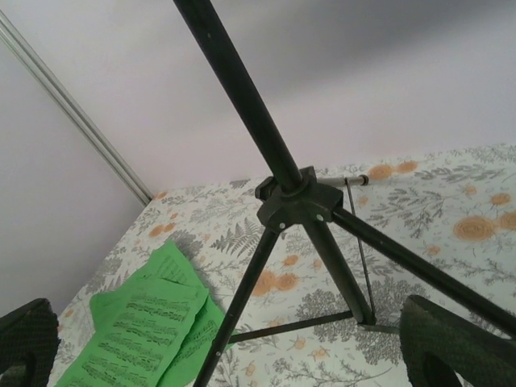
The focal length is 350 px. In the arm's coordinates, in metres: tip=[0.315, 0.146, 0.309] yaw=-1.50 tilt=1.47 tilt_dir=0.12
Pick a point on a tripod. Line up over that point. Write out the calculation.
Tripod: pixel (301, 201)
Going straight down, the gripper lands: below the image
Offset right in the image ~ 0.016 m
Offset up in the image ~ 0.159 m
Image right, in the arm's axes = (cos(yaw), sin(yaw)) = (cos(-1.50), sin(-1.50)) = (0.071, -0.997)
Image up, in the arm's axes = (-sin(yaw), cos(yaw)) = (0.997, 0.071)
Move = offset right * image right + offset up * image up = 0.016 * (0.071, -0.997) + 0.159 * (0.997, 0.071) = (0.160, -0.005) m
Target = tip + move = (0.315, 0.146) + (0.160, -0.005) = (0.475, 0.141) m
Length of the move = sqrt(0.160**2 + (-0.005)**2) = 0.160 m
Already lined up (within 0.02 m)? 0.160 >= 0.02, so no
